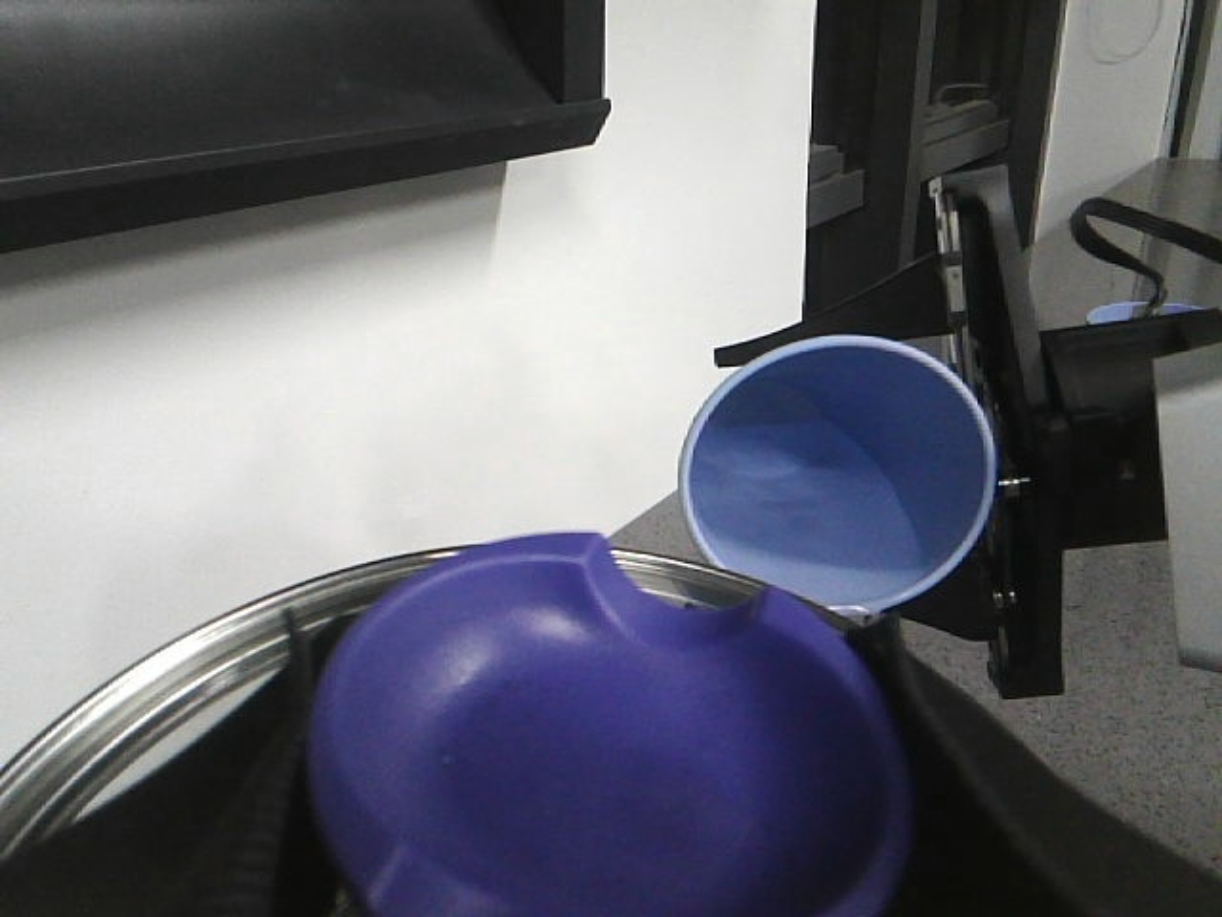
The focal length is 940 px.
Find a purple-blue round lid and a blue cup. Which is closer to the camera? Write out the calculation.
Purple-blue round lid: at (545, 740), depth ≈ 9.3 cm
Blue cup: at (837, 467), depth ≈ 30.4 cm
Comparison: 9.3 < 30.4
Closer: purple-blue round lid
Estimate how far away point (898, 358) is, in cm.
26.6
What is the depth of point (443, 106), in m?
0.432
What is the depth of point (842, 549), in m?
0.287
